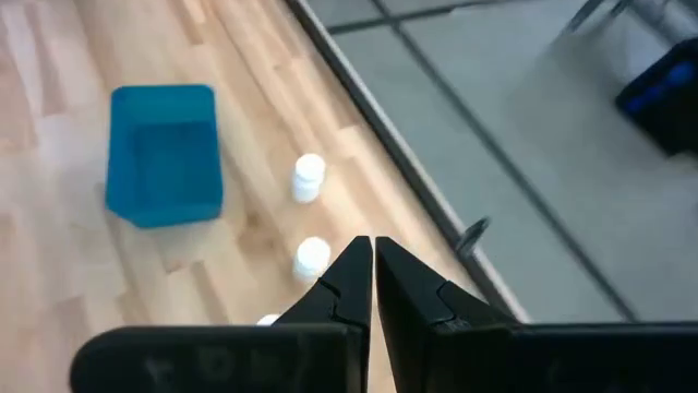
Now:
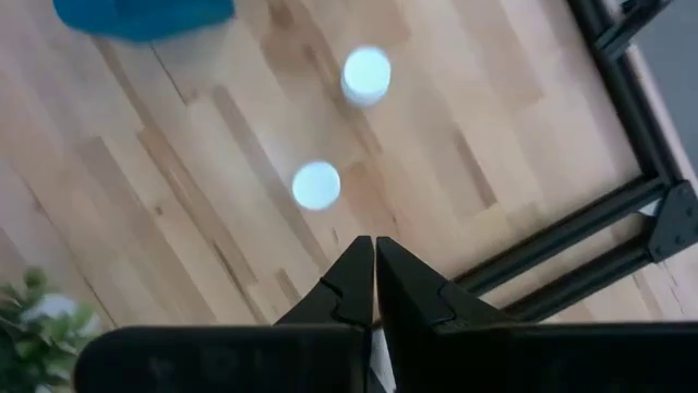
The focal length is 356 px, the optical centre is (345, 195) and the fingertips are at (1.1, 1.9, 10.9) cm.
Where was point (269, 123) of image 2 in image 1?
[233, 291]
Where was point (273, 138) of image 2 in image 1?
[234, 301]
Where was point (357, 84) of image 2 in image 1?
[306, 259]
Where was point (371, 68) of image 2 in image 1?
[316, 250]
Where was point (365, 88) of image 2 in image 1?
[311, 264]
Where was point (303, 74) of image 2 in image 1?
[264, 257]
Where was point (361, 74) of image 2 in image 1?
[309, 254]
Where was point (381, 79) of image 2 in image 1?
[323, 257]
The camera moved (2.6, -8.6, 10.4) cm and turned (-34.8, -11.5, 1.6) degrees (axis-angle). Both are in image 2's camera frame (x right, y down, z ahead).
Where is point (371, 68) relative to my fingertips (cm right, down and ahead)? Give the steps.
Same point in image 1: (316, 250)
Lens distortion: small
Corrected for the turn = (316, 250) rotated by (34.8, 11.5, -1.6) degrees = (389, 20)
Disparity in y = 20 - 68 = -48 px
Pixels from centre = 20 - 195 = -175 px
Depth = (focal length · move down - pixels from centre · move ahead) / disparity = (356 · (-8.6) - (-175) · 10.4) / (-48) = (-3061.6 - (-1820)) / (-48) = -1241.6 / (-48) = 25.9 cm
Right of the camera = (x - centre x) · depth / focal length = (371 - 345) · 25.9 / 356 = 1.9 cm
Down from the camera = (y - centre y) · depth / focal length = (68 - 195) · 25.9 / 356 = -9.2 cm
Offset = (right, down, depth) - fingertips = (1.9, -9.2, 25.9) - (1.1, 1.9, 10.9) = (0.8, -11.1, 15.0) cm
If I closed now, would that point be between the fingertips? no
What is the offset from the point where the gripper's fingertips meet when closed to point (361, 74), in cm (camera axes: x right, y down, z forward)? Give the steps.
Same point in image 1: (309, 254)
Lens distortion: small
Corrected for the turn = (309, 254) rotated by (34.8, 11.5, -1.6) degrees = (382, 25)
Disparity in y = 25 - 74 = -49 px
Pixels from centre = 25 - 195 = -170 px
Depth = (focal length · move down - pixels from centre · move ahead) / disparity = (356 · (-8.6) - (-170) · 10.4) / (-49) = (-3061.6 - (-1768)) / (-49) = -1293.6 / (-49) = 26.4 cm
Right of the camera = (x - centre x) · depth / focal length = (361 - 345) · 26.4 / 356 = 1.2 cm
Down from the camera = (y - centre y) · depth / focal length = (74 - 195) · 26.4 / 356 = -9.0 cm
Offset = (right, down, depth) - fingertips = (1.2, -9.0, 26.4) - (1.1, 1.9, 10.9) = (0.1, -10.9, 15.5) cm
If I closed now, would that point be between the fingertips? no
